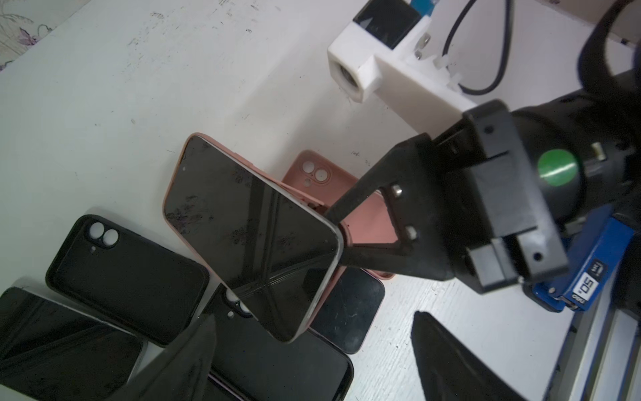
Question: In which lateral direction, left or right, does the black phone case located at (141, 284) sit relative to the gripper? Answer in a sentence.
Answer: To grasp the black phone case located at (141, 284), the jaws have to slide left.

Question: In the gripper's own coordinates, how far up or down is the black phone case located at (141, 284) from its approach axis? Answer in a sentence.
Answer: The gripper's vertical error to the black phone case located at (141, 284), expressed in its own frame, is 8.7 centimeters down.

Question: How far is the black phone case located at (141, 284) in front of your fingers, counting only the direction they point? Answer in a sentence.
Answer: In the gripper's forward direction, the gap from the tips to the black phone case located at (141, 284) measures 10.3 centimeters.

